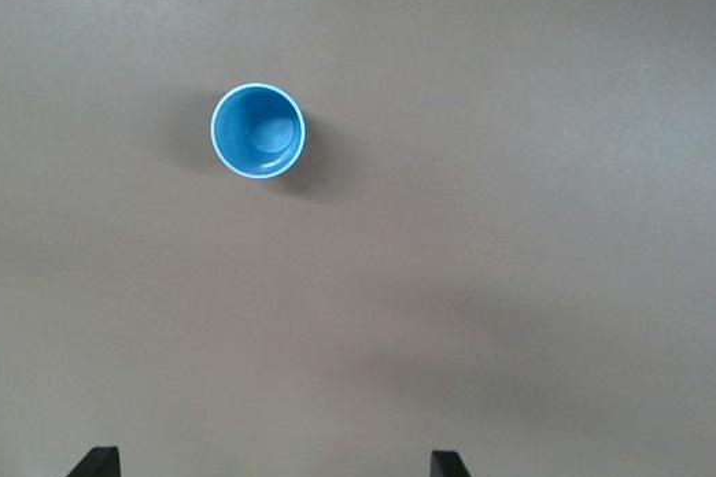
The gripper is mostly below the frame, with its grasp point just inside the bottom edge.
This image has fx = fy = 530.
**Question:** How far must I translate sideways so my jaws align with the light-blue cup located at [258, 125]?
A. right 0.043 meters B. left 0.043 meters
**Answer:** B.

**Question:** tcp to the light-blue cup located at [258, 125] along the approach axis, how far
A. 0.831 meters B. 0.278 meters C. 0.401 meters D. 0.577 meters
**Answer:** C.

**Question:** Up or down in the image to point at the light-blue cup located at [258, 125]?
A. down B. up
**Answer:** B.

